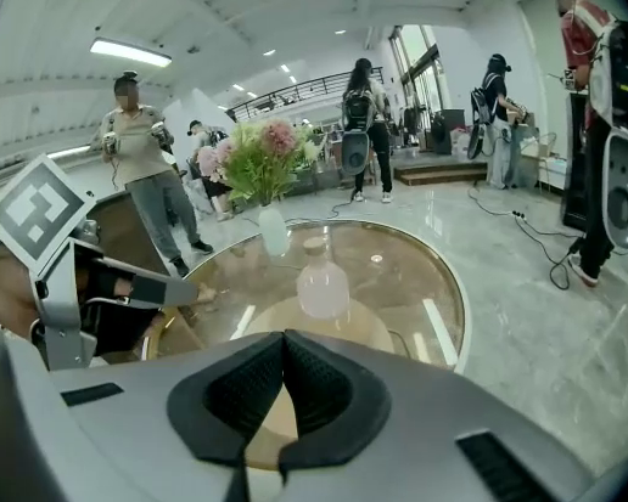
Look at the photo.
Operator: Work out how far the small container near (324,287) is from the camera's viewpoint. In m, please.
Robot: About 0.26 m
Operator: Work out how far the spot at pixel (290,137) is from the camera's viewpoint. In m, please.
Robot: About 0.28 m
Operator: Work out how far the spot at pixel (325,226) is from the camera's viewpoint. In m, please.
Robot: About 0.59 m
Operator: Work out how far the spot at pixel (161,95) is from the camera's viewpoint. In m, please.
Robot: About 2.04 m
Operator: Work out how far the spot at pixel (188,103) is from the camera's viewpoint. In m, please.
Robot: About 2.42 m
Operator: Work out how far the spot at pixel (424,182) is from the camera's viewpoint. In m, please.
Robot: About 2.32 m
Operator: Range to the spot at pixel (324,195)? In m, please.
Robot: About 2.74 m
